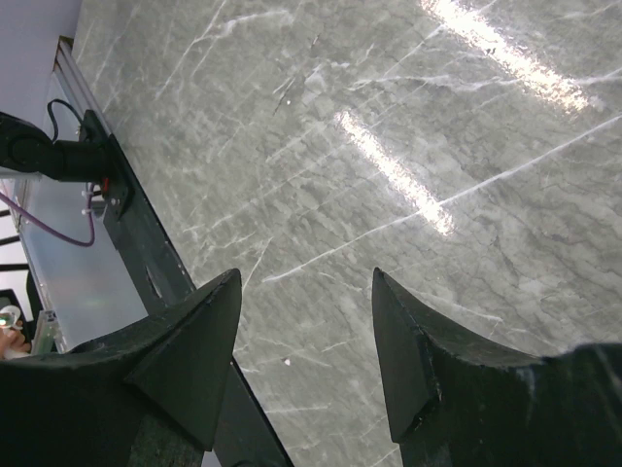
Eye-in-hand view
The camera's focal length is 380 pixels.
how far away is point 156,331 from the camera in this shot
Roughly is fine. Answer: 9 centimetres.
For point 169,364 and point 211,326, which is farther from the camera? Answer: Point 211,326.
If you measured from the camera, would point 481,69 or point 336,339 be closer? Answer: Point 481,69.
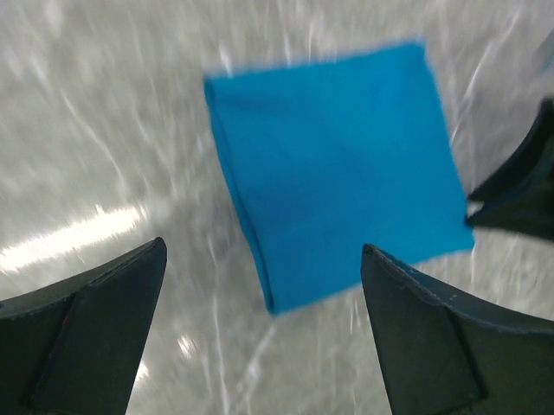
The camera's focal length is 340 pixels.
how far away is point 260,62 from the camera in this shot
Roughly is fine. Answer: 31 centimetres.
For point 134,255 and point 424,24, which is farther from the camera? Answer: Point 424,24.
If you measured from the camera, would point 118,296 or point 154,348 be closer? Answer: Point 118,296.
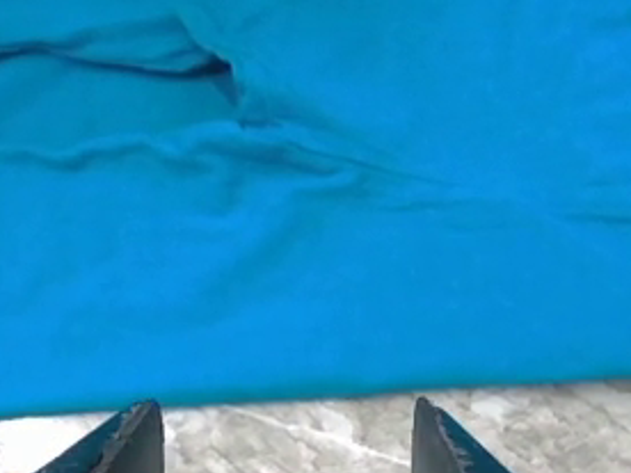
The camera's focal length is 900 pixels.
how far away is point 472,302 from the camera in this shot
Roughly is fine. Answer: 32 centimetres.
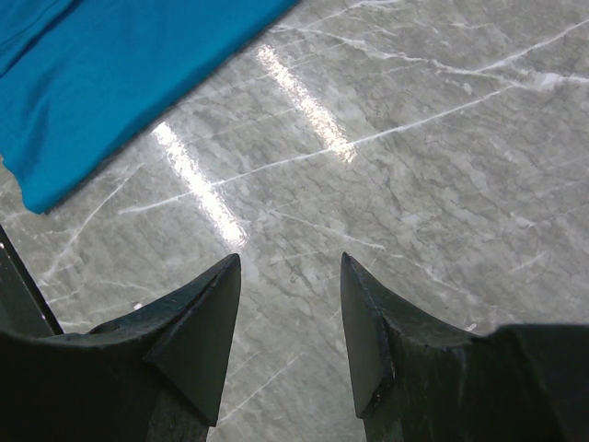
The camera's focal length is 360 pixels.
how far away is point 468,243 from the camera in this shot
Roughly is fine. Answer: 26 centimetres.
